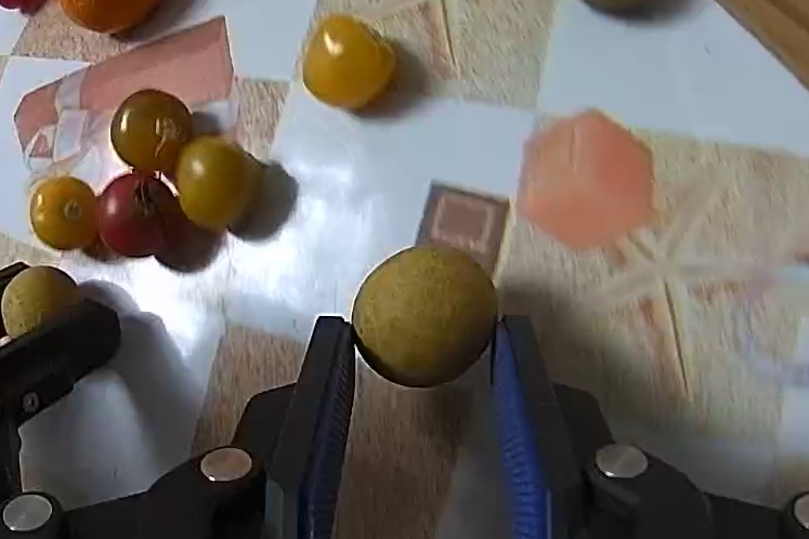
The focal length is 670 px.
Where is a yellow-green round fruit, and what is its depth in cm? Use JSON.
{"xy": [426, 309], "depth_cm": 11.3}
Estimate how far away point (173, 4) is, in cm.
19.8
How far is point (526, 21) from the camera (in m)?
0.160
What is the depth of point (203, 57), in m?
0.187
